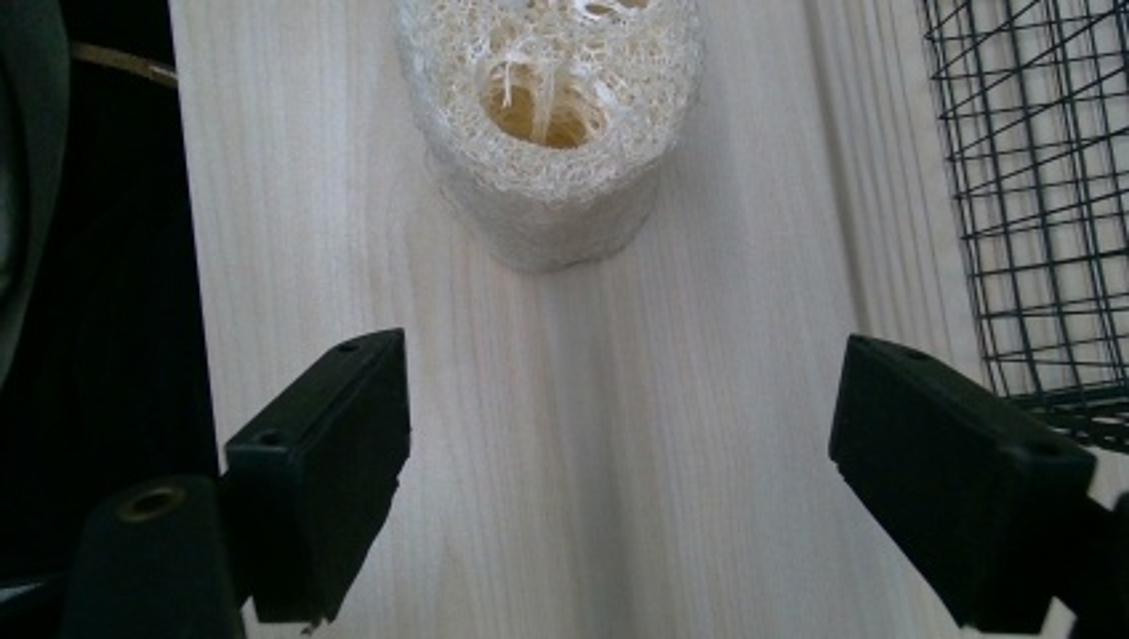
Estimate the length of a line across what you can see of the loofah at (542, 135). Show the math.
Real size ≈ 4.9 cm
Edge pixels: (424, 135), (677, 135)
Size in pixels = 677 − 424 = 253 px
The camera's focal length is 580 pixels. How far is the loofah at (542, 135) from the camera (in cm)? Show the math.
Depth = focal length × real size / size in pixels = 580 × 4.9 / 253 = 11.2 cm
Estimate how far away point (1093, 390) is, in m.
0.183
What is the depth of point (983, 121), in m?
0.189
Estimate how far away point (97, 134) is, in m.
0.279
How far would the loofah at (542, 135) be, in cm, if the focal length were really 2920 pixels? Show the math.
Depth = focal length × real size / size in pixels = 2920 × 4.9 / 253 = 56.6 cm
